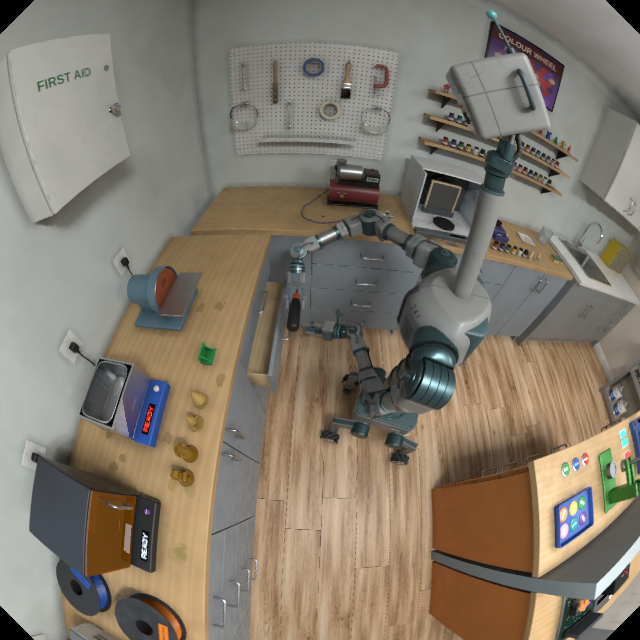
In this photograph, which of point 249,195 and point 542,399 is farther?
point 542,399

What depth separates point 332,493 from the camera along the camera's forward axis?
1237mm

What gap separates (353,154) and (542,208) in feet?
5.193

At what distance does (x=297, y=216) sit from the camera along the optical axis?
4.203 ft

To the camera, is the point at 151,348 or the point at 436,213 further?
the point at 436,213

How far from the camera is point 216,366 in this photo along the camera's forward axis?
29.32 inches

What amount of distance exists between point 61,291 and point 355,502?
1.657 metres

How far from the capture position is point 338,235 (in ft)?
3.231

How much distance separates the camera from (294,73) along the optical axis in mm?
924

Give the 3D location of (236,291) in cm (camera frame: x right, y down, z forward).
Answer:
(-31.5, -10.7, 93.6)

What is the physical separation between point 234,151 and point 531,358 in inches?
115.33

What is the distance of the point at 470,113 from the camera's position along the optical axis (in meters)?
0.261

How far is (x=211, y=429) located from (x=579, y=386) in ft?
10.348

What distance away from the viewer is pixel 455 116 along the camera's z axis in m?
1.041

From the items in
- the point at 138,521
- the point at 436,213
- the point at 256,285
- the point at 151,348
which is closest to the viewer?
the point at 138,521

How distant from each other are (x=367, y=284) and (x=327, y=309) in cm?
35.9

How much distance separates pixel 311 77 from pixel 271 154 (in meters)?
0.548

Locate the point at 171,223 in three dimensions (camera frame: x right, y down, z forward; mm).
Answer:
(-780, -507, 1138)

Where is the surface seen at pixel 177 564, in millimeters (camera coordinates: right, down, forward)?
(-365, 627, 374)

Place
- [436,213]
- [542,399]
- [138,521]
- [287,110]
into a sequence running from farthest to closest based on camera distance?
[542,399]
[436,213]
[287,110]
[138,521]

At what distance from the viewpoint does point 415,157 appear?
3.916 ft

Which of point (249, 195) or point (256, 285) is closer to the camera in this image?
point (256, 285)

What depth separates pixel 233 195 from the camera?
1438 mm
